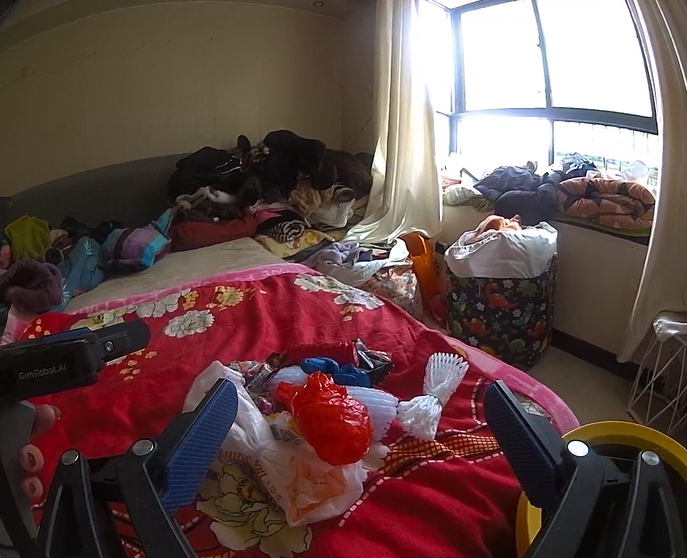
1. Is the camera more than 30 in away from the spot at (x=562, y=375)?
yep
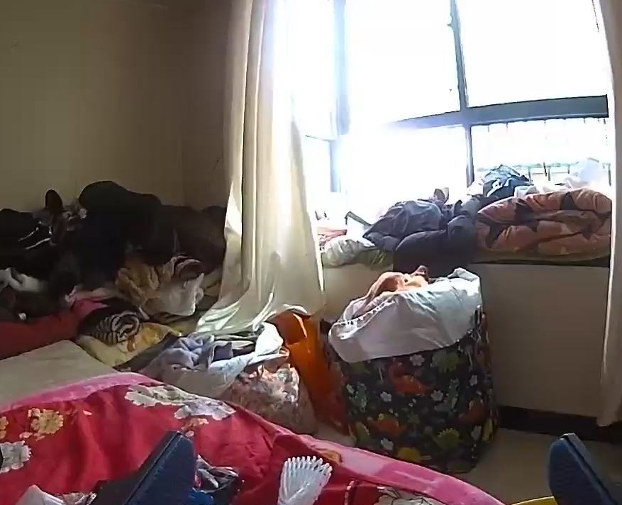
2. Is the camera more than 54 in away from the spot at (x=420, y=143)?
yep
